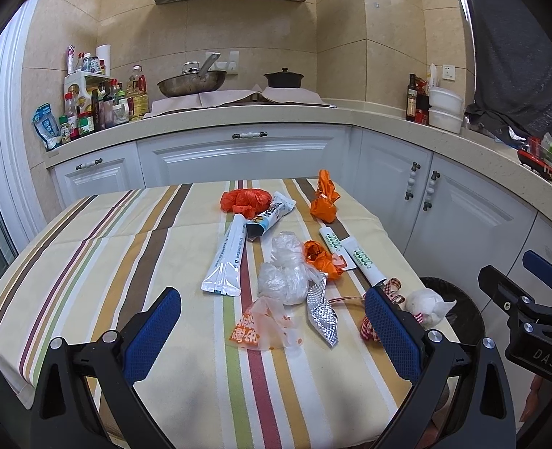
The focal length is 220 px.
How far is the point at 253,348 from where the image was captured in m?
0.17

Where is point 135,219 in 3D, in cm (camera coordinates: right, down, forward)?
(-27.3, -1.0, 37.2)

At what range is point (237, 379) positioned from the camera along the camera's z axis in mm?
150

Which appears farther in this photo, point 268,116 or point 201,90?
point 201,90

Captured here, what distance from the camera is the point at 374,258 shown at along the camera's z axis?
28.5cm

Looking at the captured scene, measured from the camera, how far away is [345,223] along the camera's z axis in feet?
1.19

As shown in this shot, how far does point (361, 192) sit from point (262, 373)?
0.81 m

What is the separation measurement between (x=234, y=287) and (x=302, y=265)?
0.08 m

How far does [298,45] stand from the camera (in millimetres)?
1019

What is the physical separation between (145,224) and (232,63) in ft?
3.38

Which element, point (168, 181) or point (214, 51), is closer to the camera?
point (168, 181)

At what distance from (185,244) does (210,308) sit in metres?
0.13

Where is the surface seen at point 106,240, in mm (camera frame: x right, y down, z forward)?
(-295, 28, 308)

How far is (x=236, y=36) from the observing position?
904mm

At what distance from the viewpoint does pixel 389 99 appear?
0.84 m

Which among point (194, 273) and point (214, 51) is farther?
point (214, 51)

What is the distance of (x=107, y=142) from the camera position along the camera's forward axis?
54.6cm
